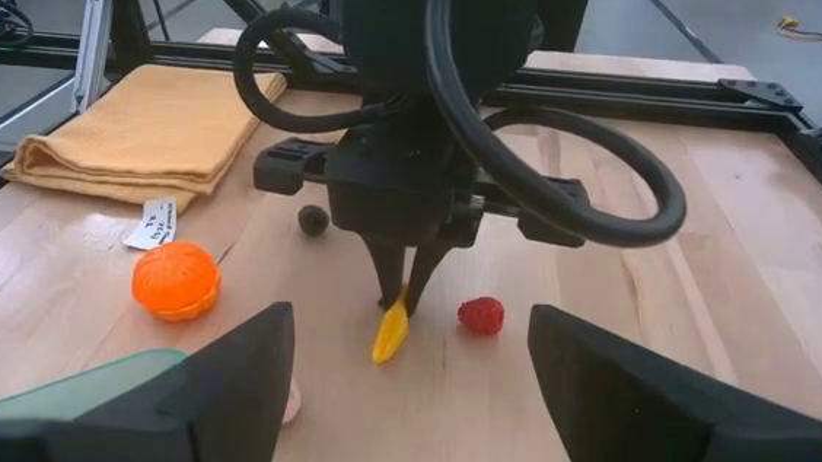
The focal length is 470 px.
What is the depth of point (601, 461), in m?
0.08
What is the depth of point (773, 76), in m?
2.66
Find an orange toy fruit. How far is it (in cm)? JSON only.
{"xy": [177, 274], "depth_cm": 28.7}
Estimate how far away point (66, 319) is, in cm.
29.9
